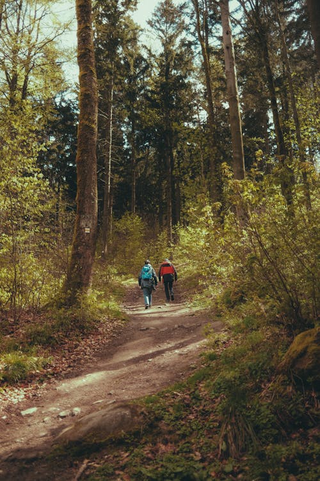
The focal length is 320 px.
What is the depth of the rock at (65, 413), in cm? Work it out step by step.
Edge pixels: (58, 416), (70, 411)
Physical size ≈ 20.8 cm
Size in the image = √((70 − 58)² + (416 − 411)²) = 13 px
Distance from the camera = focal length × physical size ÷ size in the image = 320 × 20.8 ÷ 13 = 512.0 cm
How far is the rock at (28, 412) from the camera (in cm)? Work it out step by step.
Edge pixels: (20, 414), (37, 409)
Physical size ≈ 27.4 cm
Size in the image = √((37 − 20)² + (414 − 409)²) = 18 px
Distance from the camera = focal length × physical size ÷ size in the image = 320 × 27.4 ÷ 18 = 487.1 cm
